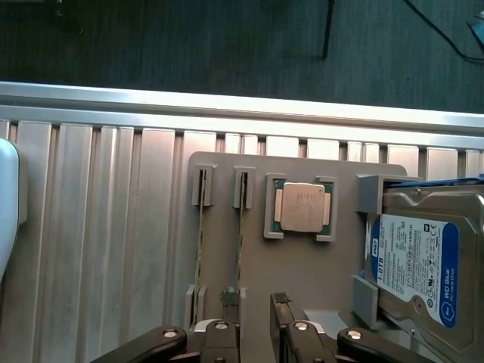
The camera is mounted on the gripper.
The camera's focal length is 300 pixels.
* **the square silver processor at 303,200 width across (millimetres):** 38
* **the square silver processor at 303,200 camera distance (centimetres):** 27
